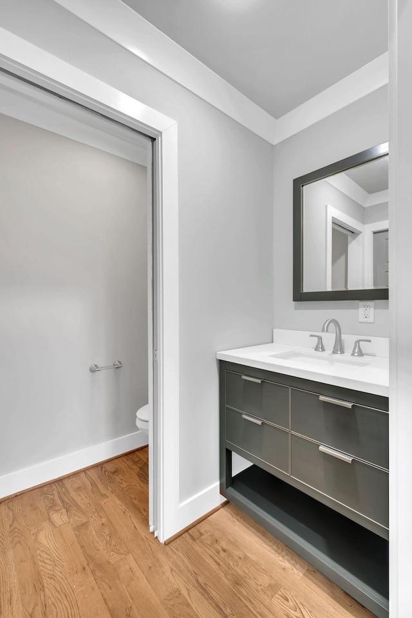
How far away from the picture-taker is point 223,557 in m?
1.35

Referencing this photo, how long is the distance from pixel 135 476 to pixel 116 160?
238cm

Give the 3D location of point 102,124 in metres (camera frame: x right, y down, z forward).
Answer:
(-0.48, -0.86, 1.34)

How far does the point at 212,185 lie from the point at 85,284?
118 centimetres

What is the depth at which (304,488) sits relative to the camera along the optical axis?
1300 mm

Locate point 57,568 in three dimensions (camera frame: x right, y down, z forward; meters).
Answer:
(-0.67, 1.17, 1.30)

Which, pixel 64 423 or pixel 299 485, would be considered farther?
pixel 64 423

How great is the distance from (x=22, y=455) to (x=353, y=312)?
2254 mm

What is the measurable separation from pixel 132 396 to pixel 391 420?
6.41ft

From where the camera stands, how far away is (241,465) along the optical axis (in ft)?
6.26

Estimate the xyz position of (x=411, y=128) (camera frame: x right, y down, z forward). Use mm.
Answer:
(603, -531, 846)

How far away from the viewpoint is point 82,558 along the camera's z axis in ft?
4.40

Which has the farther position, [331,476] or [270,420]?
[270,420]

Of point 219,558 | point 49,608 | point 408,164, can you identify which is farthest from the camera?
point 219,558

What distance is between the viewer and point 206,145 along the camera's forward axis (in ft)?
5.33

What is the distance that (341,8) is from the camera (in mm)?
1303

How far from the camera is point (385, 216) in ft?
5.05

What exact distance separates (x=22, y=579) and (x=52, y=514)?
392 millimetres

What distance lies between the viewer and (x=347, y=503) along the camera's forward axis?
115 centimetres

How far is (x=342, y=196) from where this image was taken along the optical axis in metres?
1.73

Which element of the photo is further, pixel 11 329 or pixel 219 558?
pixel 11 329

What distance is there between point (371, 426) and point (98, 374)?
1.84 metres

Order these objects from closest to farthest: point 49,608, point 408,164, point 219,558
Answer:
point 408,164 → point 49,608 → point 219,558
